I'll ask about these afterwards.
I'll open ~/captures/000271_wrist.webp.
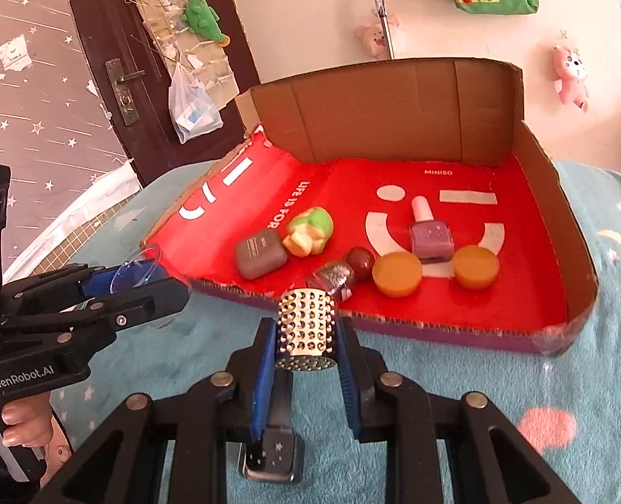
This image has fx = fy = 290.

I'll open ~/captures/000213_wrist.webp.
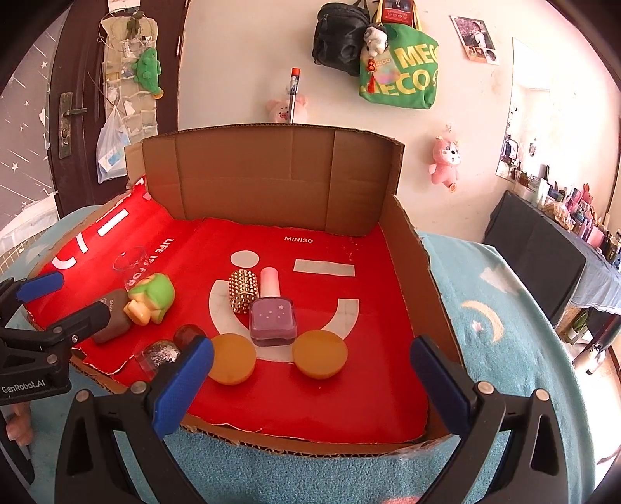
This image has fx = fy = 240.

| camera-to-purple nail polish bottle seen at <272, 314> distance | 171mm. |
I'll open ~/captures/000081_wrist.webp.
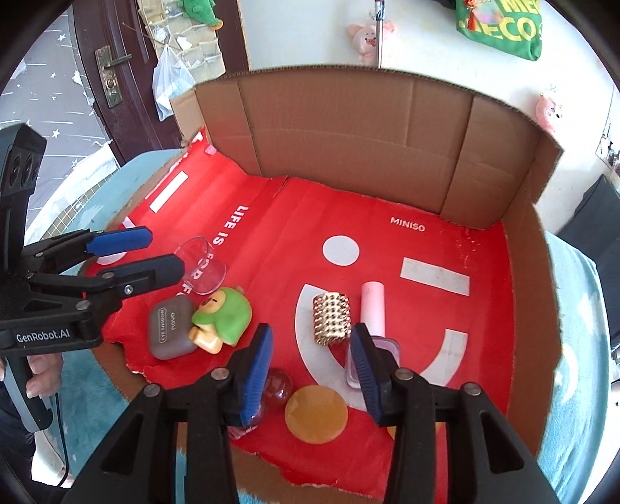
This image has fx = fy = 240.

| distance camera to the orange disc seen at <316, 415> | 122mm. |
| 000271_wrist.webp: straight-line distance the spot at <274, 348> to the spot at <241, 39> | 1484mm. |
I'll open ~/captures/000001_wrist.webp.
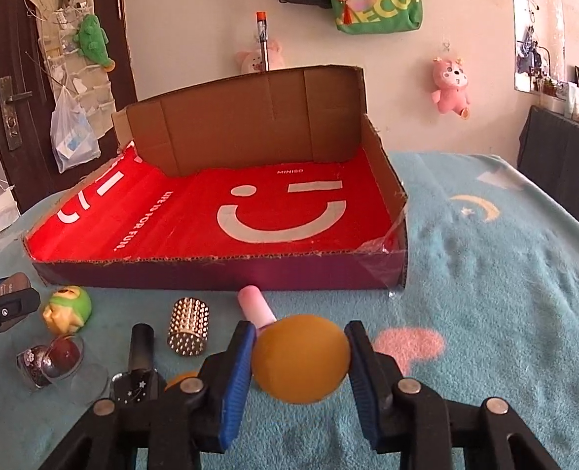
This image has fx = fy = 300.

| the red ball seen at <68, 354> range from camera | 164mm. |
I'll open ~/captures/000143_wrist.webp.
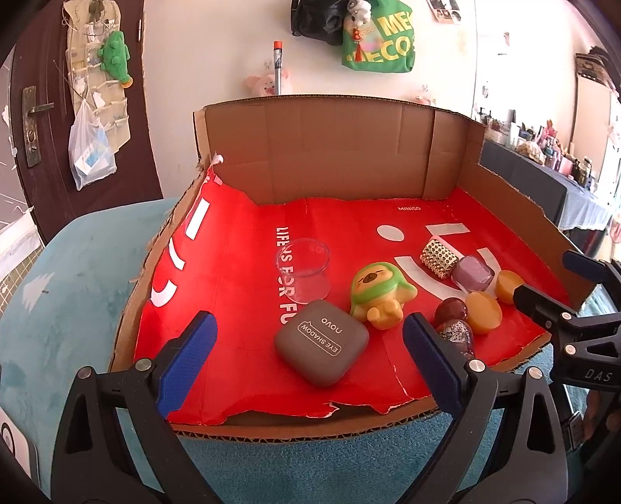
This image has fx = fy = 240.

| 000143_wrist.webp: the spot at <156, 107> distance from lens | 884mm. |
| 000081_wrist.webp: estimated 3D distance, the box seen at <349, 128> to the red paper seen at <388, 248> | 116mm. |
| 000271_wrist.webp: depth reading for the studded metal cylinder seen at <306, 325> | 112mm. |
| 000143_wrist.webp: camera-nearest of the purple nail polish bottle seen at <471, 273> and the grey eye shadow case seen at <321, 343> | The grey eye shadow case. |
